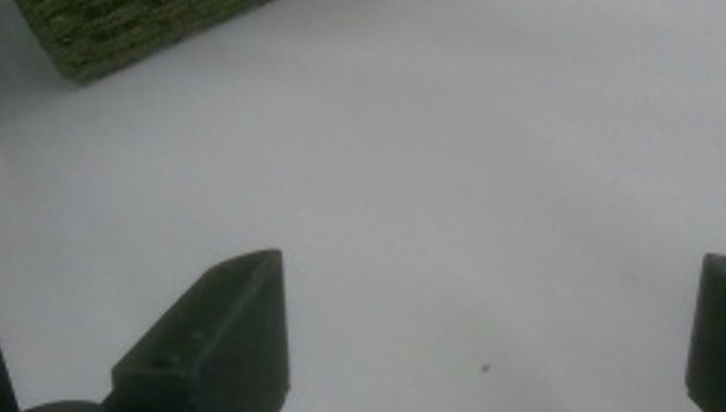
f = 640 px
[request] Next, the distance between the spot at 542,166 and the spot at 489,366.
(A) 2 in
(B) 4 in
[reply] B
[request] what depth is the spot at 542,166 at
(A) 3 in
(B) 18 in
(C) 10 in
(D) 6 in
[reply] C
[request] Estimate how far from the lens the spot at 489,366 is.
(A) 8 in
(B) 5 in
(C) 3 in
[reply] A
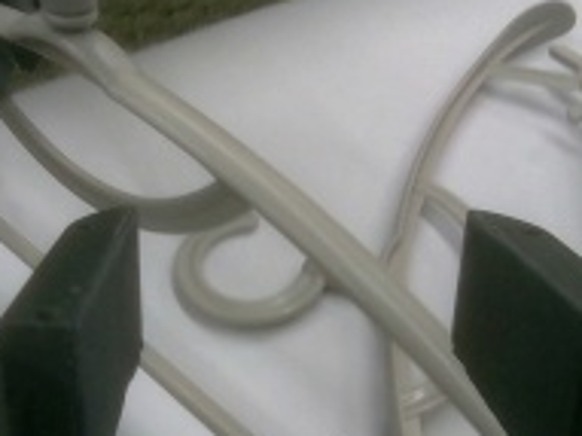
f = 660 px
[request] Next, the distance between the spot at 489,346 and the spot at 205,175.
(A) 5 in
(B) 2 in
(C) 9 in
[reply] C
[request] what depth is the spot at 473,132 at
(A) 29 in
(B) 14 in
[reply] B
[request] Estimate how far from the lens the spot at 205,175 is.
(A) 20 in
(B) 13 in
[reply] B
